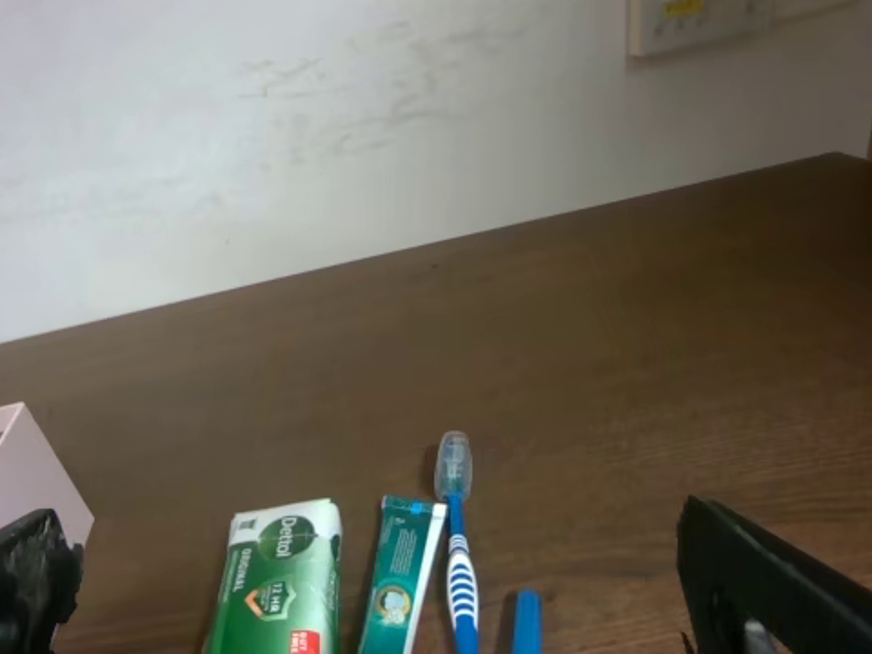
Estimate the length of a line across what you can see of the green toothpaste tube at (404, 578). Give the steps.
Physical size ~ 2.5 cm
Edge pixels: (372, 573), (428, 582)
Apparent size = sqrt((428 - 372)**2 + (582 - 573)**2) = 57 px
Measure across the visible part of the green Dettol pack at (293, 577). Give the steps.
Physical size ~ 5.2 cm
Edge pixels: (224, 575), (337, 579)
Apparent size = sqrt((337 - 224)**2 + (579 - 575)**2) = 113 px
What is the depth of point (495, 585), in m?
0.269
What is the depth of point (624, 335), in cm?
41.7
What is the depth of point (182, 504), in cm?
35.9
